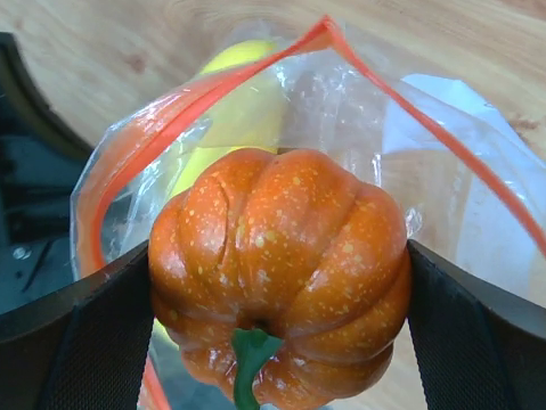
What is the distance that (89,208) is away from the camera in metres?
0.207

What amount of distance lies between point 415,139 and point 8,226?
224mm

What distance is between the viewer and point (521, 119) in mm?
235

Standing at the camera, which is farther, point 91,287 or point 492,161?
point 492,161

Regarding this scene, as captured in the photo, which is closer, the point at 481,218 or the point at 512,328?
the point at 512,328

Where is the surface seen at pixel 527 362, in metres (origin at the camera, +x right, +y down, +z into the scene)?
(0.042, 0.026, 0.072)

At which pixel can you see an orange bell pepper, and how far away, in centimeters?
[279, 264], 10.1 centimeters

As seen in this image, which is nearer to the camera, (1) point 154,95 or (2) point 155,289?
(2) point 155,289

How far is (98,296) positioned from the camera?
100 millimetres

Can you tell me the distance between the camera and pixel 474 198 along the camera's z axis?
0.785 ft

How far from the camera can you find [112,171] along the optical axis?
201mm

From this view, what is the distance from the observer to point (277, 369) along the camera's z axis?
0.117m

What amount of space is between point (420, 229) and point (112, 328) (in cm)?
19.3

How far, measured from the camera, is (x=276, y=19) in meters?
0.287

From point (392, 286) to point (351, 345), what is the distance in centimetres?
1.9

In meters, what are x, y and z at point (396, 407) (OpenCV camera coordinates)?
(0.074, 0.121, 0.263)

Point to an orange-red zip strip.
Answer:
(211, 93)

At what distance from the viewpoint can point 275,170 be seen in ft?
0.370

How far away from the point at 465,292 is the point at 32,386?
0.087 meters
